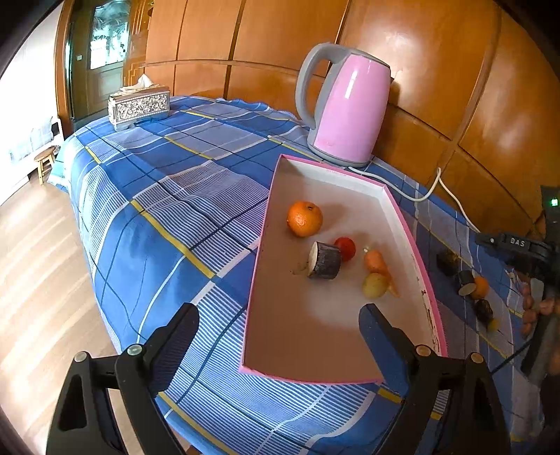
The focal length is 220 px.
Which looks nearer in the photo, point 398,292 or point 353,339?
point 353,339

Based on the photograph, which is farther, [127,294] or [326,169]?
[326,169]

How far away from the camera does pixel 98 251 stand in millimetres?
215

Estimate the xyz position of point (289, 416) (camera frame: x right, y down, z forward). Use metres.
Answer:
(0.010, 0.145, 0.139)

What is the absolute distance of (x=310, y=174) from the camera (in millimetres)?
330

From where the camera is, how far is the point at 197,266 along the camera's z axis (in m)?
0.191

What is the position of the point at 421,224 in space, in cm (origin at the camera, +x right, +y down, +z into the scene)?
(26.6, -3.7, 33.4)

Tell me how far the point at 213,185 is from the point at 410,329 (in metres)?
0.300

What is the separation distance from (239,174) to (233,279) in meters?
0.185

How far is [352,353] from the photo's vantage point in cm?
15.9

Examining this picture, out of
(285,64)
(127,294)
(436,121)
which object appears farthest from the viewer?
(285,64)

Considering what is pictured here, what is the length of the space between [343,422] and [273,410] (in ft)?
0.200

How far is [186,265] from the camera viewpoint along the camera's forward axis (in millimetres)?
189

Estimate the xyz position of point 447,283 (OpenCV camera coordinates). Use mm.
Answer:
(260, 61, 252)

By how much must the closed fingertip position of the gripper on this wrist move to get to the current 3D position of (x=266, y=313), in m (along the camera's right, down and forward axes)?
(-0.010, 0.022, 0.041)

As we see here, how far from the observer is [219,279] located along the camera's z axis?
7.33 inches

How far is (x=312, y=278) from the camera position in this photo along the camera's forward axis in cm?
20.5

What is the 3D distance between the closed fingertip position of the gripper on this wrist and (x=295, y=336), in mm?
53

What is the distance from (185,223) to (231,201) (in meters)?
0.065

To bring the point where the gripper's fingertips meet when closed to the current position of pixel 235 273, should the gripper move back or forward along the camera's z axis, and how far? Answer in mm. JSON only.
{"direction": "forward", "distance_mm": 62}

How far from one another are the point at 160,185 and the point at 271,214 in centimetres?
16.1

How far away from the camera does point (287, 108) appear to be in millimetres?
590

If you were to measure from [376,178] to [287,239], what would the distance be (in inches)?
10.97

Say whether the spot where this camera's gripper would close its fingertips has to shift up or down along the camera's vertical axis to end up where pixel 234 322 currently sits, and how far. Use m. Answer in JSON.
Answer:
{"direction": "down", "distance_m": 0.029}

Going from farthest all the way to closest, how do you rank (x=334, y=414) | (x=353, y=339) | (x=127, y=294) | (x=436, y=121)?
(x=436, y=121), (x=127, y=294), (x=353, y=339), (x=334, y=414)

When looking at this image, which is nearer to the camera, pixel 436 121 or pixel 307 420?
pixel 307 420

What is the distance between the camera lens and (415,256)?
0.226 metres
